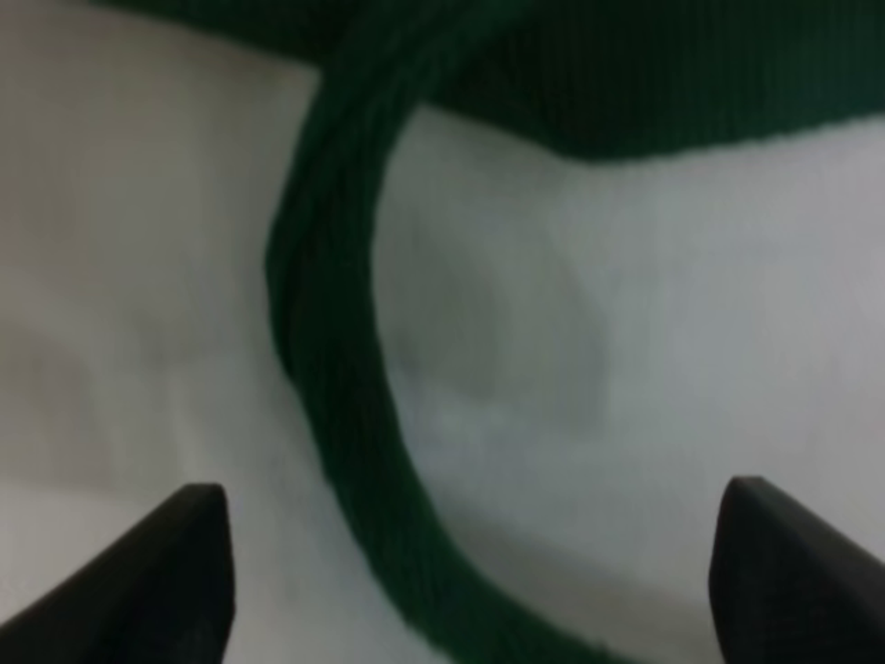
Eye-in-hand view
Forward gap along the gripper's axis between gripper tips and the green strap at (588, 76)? About 61 millimetres
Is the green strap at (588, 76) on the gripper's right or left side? Right
